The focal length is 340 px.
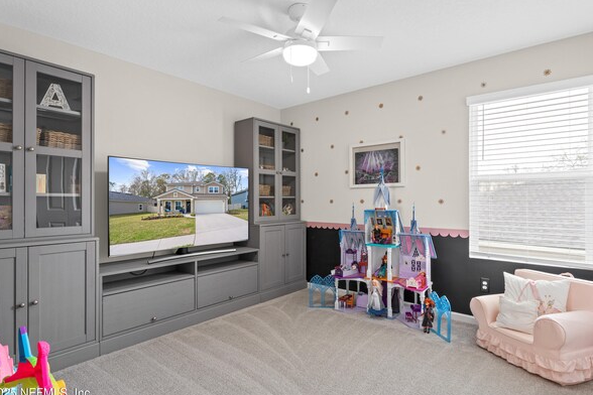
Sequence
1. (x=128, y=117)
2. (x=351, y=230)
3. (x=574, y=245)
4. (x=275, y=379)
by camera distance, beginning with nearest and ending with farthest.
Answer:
(x=275, y=379)
(x=574, y=245)
(x=128, y=117)
(x=351, y=230)

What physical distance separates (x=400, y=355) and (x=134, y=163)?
280 cm

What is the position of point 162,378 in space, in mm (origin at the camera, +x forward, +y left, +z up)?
(2347, 919, -1247)

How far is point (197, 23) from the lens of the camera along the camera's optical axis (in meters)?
2.61

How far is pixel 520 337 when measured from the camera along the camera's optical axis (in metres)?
2.42

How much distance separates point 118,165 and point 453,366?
315cm

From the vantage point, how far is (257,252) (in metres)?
4.06

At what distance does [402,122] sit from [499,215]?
140 centimetres

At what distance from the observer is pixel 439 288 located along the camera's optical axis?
3.53m

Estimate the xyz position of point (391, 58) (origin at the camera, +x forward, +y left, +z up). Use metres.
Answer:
(3.23, -0.92, 1.33)

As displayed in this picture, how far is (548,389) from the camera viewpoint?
2140 mm

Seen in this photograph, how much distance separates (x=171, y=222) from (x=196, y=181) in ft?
1.66

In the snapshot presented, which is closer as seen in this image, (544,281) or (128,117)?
(544,281)

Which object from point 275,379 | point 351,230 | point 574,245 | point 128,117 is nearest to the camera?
point 275,379

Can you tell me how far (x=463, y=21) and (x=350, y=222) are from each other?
8.04 feet

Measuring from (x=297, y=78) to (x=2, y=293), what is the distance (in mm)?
3147

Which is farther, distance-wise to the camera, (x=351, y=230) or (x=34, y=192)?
(x=351, y=230)

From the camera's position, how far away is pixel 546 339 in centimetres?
222

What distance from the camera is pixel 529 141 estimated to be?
298cm

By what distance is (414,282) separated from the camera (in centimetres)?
327

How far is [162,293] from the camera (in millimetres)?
3138

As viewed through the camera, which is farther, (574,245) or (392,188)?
(392,188)

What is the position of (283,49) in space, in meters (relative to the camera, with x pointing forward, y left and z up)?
(2.39, 0.09, 1.04)
